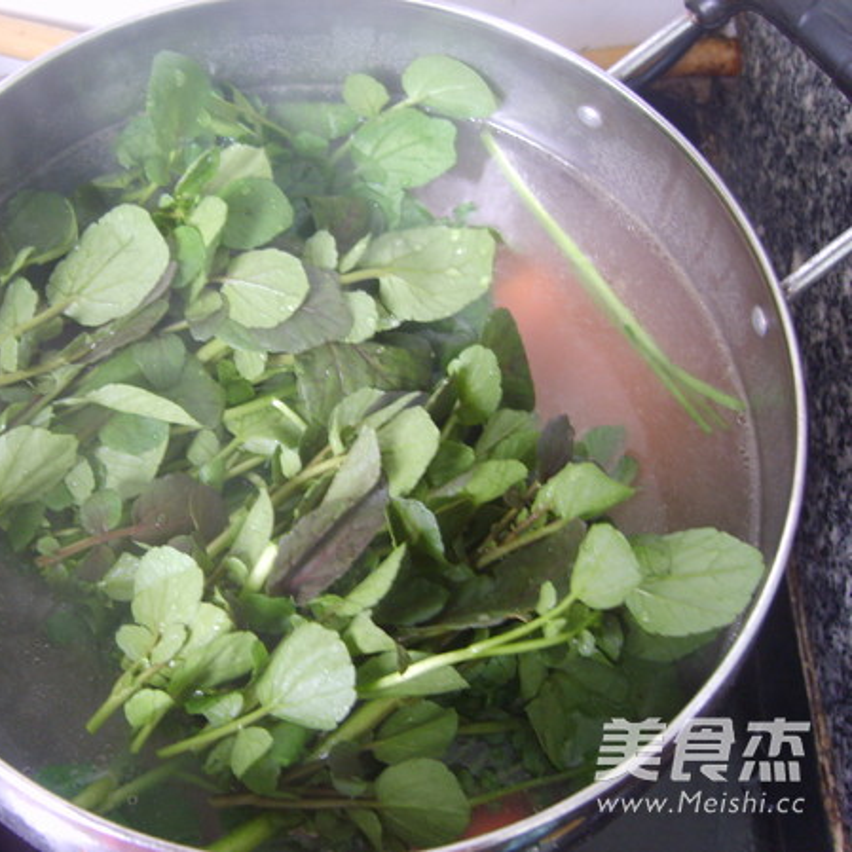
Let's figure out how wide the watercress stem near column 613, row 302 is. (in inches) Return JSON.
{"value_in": 0.2}
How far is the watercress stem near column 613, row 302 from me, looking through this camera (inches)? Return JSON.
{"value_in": 18.9}
